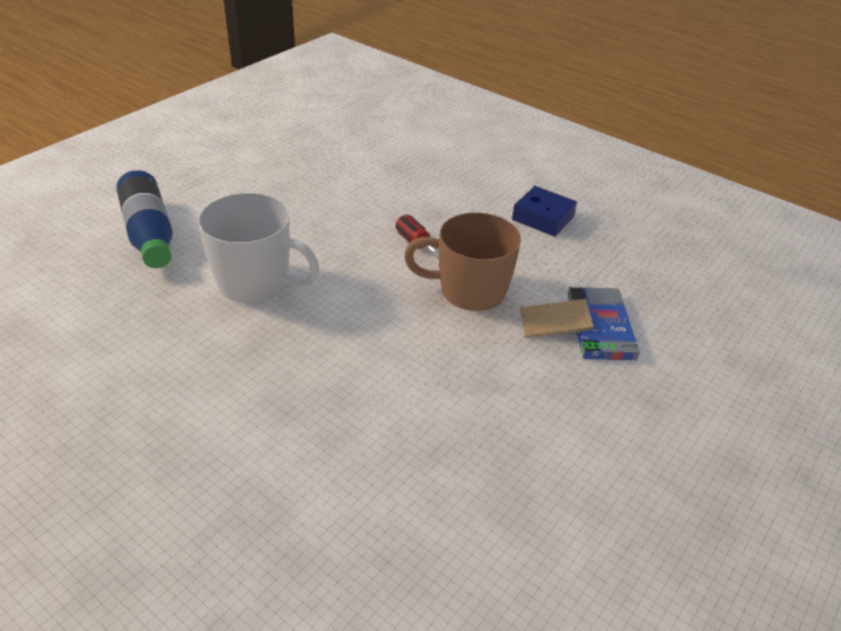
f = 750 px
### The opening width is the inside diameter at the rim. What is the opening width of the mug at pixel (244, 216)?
9.0 centimetres

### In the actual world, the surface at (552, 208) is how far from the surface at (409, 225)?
18.3 centimetres

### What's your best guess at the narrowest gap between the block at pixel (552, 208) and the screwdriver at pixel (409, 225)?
12.0 centimetres

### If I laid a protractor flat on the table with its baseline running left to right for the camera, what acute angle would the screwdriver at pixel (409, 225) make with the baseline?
56 deg

